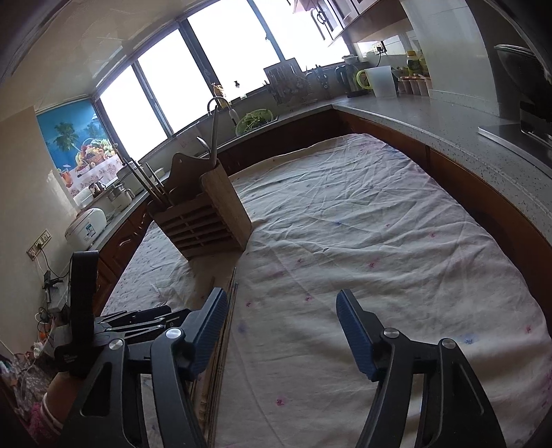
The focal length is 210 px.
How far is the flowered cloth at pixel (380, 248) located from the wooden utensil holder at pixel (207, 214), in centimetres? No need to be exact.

That's roughly 25 centimetres.

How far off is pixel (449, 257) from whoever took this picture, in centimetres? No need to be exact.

Depth: 17 centimetres.

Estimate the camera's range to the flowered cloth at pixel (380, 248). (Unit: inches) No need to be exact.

Around 9 inches.

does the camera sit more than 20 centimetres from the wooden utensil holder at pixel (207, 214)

Yes.

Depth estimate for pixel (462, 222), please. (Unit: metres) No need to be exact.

That's 0.19 metres.

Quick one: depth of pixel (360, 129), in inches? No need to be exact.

Close to 30 inches.

